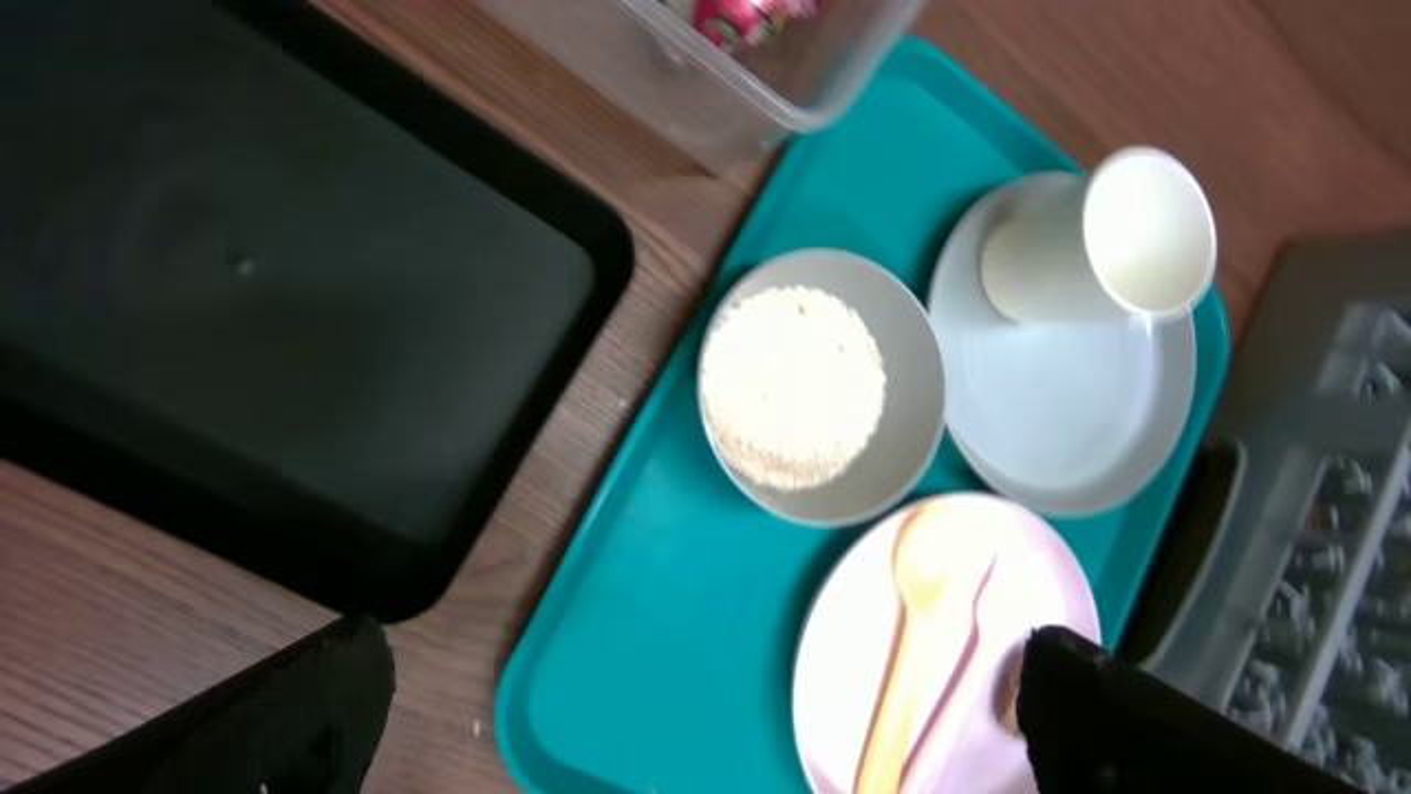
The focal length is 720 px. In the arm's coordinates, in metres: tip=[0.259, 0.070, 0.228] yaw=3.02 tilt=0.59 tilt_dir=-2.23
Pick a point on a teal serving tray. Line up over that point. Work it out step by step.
Teal serving tray: pixel (644, 684)
Spot straight below the gripper: (532, 492)
Offset right in the picture ≈ 0.052 m
Offset up in the picture ≈ -0.089 m
Picture right, in the arm's axes = (cos(yaw), sin(yaw)) = (cos(3.02), sin(3.02)) = (-0.993, 0.121)
Picture up, in the arm's axes = (-sin(yaw), cos(yaw)) = (-0.121, -0.993)
Move = offset right · picture right + offset up · picture up = 0.052 · (-0.993, 0.121) + (-0.089) · (-0.121, -0.993) = (-0.041, 0.095) m
Goal = tip + move = (0.259, 0.070) + (-0.041, 0.095) = (0.218, 0.165) m
Length of the move = √((-0.041)² + 0.095²) = 0.103 m
Lined up before the move (within 0.02 m)? 0.103 ≥ 0.02, so no
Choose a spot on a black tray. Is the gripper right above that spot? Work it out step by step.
Black tray: pixel (316, 279)
Spot straight below the gripper: (532, 492)
Offset right in the picture ≈ -0.089 m
Offset up in the picture ≈ 0.089 m
Picture right, in the arm's axes = (cos(yaw), sin(yaw)) = (cos(3.02), sin(3.02)) = (-0.993, 0.121)
Picture up, in the arm's axes = (-sin(yaw), cos(yaw)) = (-0.121, -0.993)
Move = offset right · picture right + offset up · picture up = -0.089 · (-0.993, 0.121) + 0.089 · (-0.121, -0.993) = (0.078, -0.099) m
Goal = tip + move = (0.259, 0.070) + (0.078, -0.099) = (0.337, -0.029) m
Length of the move = √(0.078² + (-0.099)²) = 0.126 m
Lined up (within 0.02 m)? 0.126 ≥ 0.02, so no
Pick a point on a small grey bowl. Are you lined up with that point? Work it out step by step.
Small grey bowl: pixel (849, 499)
Spot straight below the gripper: (532, 492)
Offset right in the picture ≈ 0.142 m
Offset up in the picture ≈ -0.003 m
Picture right, in the arm's axes = (cos(yaw), sin(yaw)) = (cos(3.02), sin(3.02)) = (-0.993, 0.121)
Picture up, in the arm's axes = (-sin(yaw), cos(yaw)) = (-0.121, -0.993)
Move = offset right · picture right + offset up · picture up = 0.142 · (-0.993, 0.121) + (-0.003) · (-0.121, -0.993) = (-0.141, 0.020) m
Goal = tip + move = (0.259, 0.070) + (-0.141, 0.020) = (0.118, 0.090) m
Length of the move = √((-0.141)² + 0.020²) = 0.142 m
Lined up (within 0.02 m)? 0.142 ≥ 0.02, so no
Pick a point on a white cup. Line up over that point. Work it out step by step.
White cup: pixel (1061, 267)
Spot straight below the gripper: (532, 492)
Offset right in the picture ≈ 0.225 m
Offset up in the picture ≈ 0.104 m
Picture right, in the arm's axes = (cos(yaw), sin(yaw)) = (cos(3.02), sin(3.02)) = (-0.993, 0.121)
Picture up, in the arm's axes = (-sin(yaw), cos(yaw)) = (-0.121, -0.993)
Move = offset right · picture right + offset up · picture up = 0.225 · (-0.993, 0.121) + 0.104 · (-0.121, -0.993) = (-0.236, -0.076) m
Goal = tip + move = (0.259, 0.070) + (-0.236, -0.076) = (0.023, -0.006) m
Length of the move = √((-0.236)² + (-0.076)²) = 0.248 m
Lined up before the move (within 0.02 m)? 0.248 ≥ 0.02, so no
